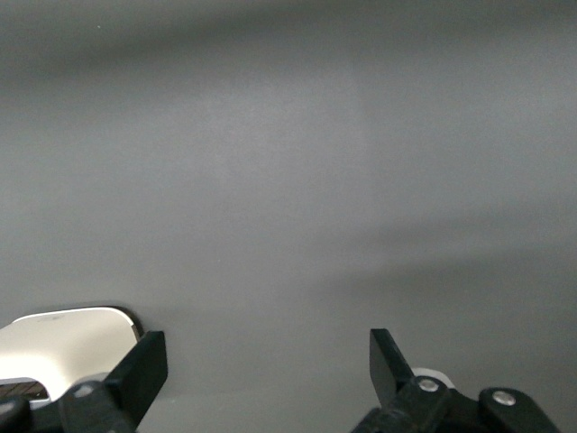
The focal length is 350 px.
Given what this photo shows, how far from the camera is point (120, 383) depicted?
0.115 meters

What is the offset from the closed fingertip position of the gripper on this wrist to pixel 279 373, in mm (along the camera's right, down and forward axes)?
(-8, 184, 395)

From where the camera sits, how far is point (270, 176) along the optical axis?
51.0 centimetres

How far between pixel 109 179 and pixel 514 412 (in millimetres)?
572

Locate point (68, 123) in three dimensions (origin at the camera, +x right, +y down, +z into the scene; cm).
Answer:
(-34.1, -14.8, 52.9)

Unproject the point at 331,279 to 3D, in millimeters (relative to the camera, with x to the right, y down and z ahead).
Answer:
(60, 88, 525)

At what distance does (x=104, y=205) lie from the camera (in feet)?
1.786

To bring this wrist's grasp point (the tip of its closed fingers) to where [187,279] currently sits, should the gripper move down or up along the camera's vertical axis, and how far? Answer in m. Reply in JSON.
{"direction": "down", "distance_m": 0.030}

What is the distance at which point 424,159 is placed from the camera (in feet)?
1.586

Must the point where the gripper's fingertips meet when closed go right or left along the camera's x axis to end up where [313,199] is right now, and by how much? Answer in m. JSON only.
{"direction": "right", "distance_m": 0.042}

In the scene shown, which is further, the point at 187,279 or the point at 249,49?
the point at 187,279

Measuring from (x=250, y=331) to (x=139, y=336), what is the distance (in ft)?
0.621

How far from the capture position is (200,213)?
530 mm

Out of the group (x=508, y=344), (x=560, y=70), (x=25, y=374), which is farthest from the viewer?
(x=508, y=344)

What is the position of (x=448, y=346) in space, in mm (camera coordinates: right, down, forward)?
(237, 190, 523)

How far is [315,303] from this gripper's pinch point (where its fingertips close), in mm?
378

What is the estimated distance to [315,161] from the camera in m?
0.500

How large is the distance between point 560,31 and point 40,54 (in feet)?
2.361

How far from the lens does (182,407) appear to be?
590 mm

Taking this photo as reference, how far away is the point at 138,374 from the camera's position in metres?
0.123

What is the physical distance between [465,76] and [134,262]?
0.554 meters

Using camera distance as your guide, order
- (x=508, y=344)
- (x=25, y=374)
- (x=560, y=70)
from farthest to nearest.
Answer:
(x=508, y=344) > (x=560, y=70) > (x=25, y=374)

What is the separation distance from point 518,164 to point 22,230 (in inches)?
29.98

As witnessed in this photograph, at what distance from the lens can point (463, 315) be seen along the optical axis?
0.513m

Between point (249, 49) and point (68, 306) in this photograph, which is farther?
point (68, 306)

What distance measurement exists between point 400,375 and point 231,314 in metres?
0.467

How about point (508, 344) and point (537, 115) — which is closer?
point (537, 115)
